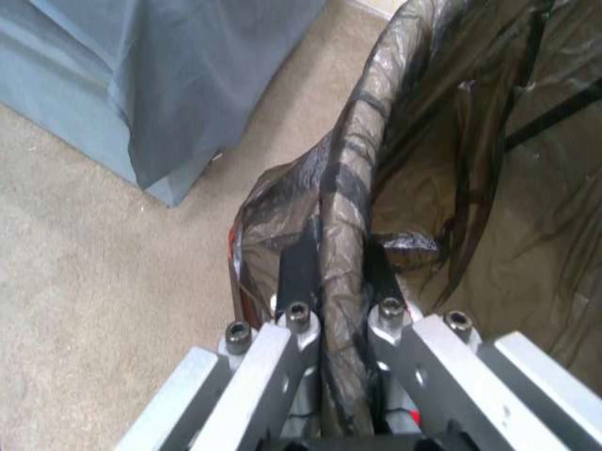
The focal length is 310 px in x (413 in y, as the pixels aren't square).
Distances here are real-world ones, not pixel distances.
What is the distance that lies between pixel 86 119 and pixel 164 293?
0.232 m

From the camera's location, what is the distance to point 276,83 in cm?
71.7

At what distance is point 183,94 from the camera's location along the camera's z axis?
0.325m

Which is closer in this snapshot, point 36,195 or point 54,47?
point 54,47

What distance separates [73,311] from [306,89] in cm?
55.5

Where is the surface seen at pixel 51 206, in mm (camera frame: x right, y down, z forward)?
(-392, -27, 475)

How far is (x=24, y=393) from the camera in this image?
1.168 ft

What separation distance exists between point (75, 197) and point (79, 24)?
0.298 meters

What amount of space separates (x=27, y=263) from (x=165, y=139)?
10.82 inches

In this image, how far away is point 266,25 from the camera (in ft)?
1.457

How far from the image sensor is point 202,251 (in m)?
0.482

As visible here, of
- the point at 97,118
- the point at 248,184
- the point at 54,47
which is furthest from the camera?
the point at 248,184

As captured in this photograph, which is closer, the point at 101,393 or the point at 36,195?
the point at 101,393

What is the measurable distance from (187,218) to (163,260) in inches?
2.76

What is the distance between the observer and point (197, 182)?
1.817 feet

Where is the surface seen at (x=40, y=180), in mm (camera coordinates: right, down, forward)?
(-426, -59, 494)

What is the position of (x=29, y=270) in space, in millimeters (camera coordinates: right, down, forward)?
(-380, 43, 424)

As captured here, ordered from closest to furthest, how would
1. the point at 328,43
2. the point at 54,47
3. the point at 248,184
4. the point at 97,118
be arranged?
the point at 54,47 → the point at 97,118 → the point at 248,184 → the point at 328,43

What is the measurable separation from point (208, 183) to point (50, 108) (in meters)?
0.257

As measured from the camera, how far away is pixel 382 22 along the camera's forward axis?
94.7cm

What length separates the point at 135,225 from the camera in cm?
48.6

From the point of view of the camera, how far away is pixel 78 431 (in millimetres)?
348

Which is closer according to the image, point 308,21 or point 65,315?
point 65,315
